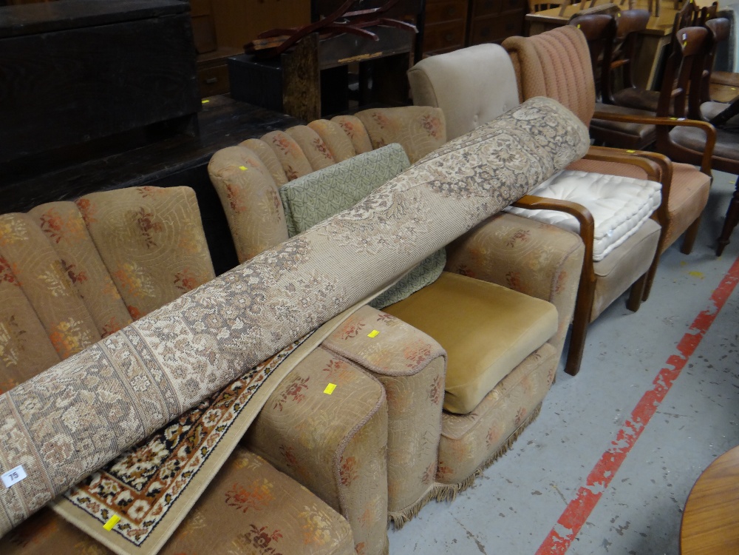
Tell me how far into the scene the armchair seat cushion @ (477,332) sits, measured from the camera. Approximately 2.37m.
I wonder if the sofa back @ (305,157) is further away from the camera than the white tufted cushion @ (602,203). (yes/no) No.
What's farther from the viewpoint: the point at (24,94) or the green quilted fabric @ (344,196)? The green quilted fabric @ (344,196).
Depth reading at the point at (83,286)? Approximately 2.01m.
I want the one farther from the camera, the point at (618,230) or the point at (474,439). The point at (618,230).
